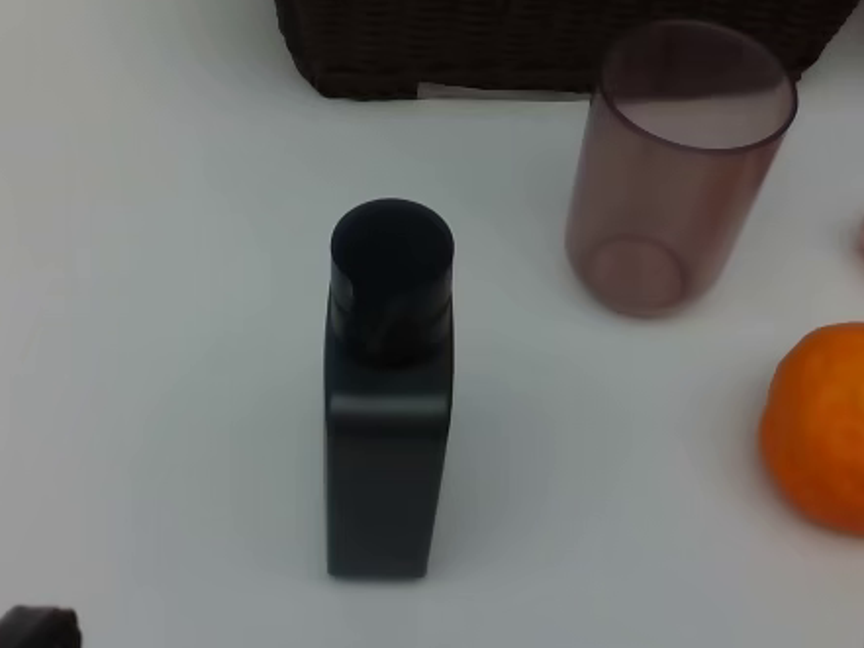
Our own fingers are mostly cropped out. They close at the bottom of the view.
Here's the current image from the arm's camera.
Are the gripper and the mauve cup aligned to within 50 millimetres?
no
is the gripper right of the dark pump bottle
yes
